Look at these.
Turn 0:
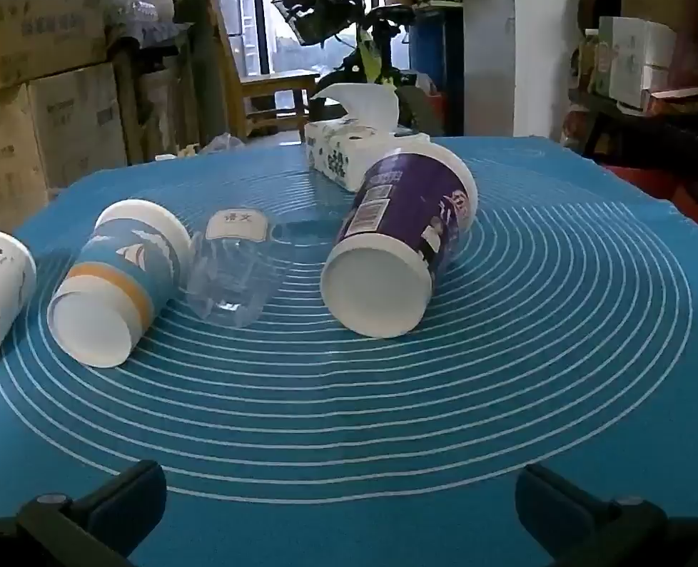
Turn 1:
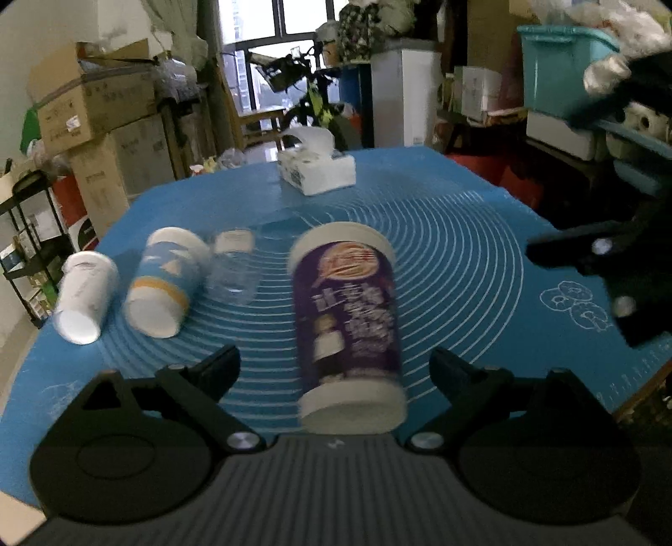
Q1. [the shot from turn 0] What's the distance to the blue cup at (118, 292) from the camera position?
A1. 23.6 cm from the camera.

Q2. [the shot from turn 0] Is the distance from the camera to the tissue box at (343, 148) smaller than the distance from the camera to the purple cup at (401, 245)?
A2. No.

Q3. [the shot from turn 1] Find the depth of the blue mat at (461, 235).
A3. Roughly 32.2 cm.

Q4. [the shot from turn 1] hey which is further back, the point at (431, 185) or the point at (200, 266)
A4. The point at (431, 185) is deeper.

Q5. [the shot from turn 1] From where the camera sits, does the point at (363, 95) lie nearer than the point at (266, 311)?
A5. No.

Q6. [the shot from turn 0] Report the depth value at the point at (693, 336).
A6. Close to 24.6 cm.

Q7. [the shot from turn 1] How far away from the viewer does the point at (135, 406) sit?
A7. About 6.3 cm from the camera.

